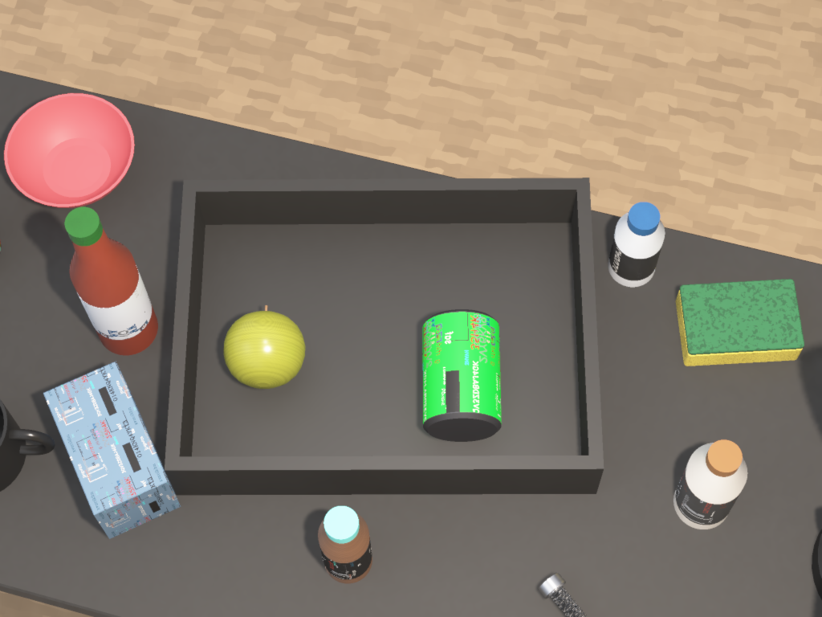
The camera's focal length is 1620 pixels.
The bottle at (109, 286) is at a depth of 1.47 m.
The Euclidean distance from point (544, 71) to the bottle at (109, 286) measures 1.15 m.
Comparing the can at (461, 376) and point (812, 62), the more distant object is point (812, 62).
